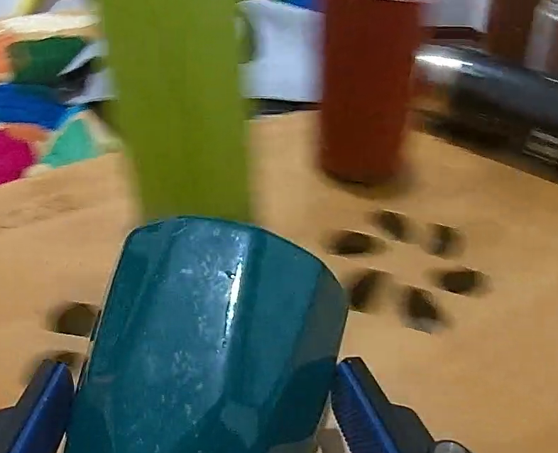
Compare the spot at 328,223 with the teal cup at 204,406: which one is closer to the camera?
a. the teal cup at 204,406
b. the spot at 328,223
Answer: a. the teal cup at 204,406
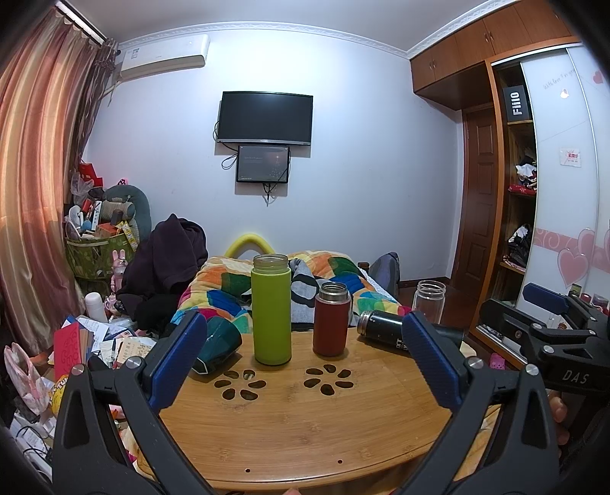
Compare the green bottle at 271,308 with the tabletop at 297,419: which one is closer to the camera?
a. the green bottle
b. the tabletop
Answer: b. the tabletop
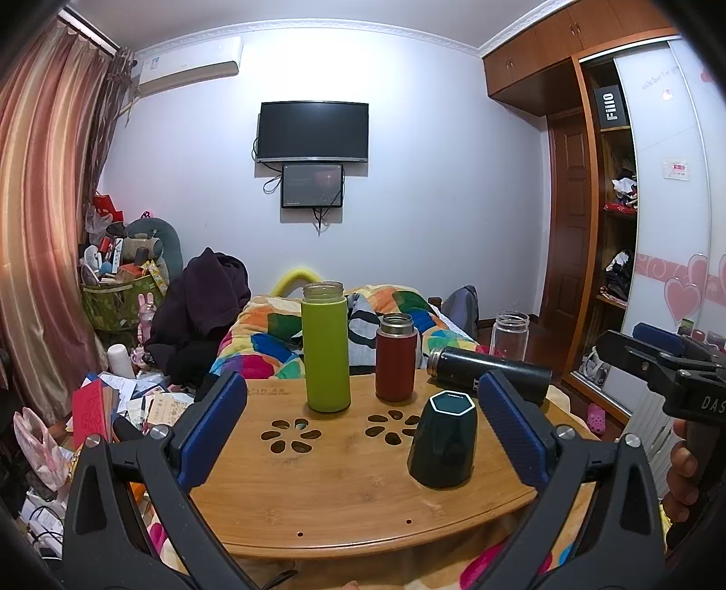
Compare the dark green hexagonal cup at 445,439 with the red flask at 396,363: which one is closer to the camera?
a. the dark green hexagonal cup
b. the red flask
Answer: a. the dark green hexagonal cup
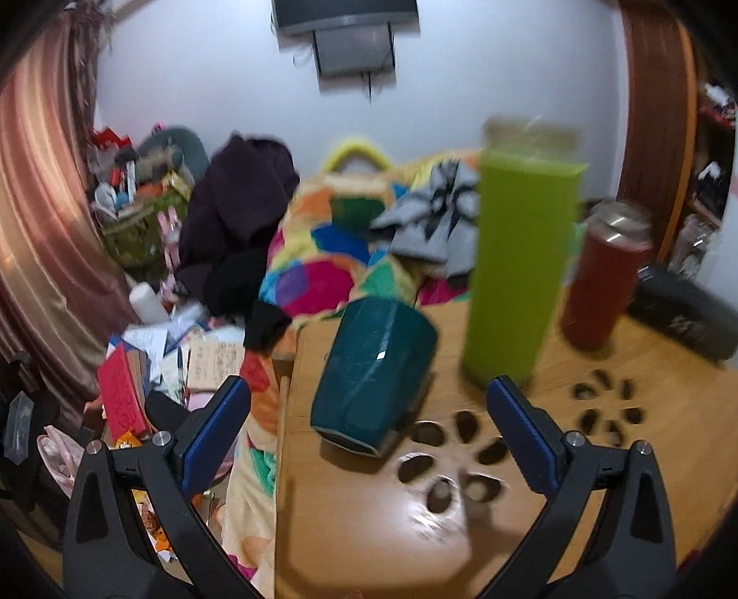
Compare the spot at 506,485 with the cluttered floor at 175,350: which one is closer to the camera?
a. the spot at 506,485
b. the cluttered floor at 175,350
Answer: a. the spot at 506,485
